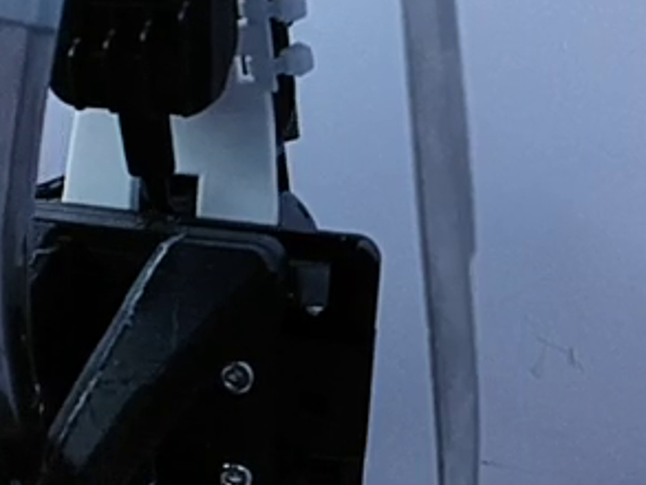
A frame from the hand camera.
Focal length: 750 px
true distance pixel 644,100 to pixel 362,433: 19 inches
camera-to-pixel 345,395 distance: 6 inches
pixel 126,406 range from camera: 4 inches
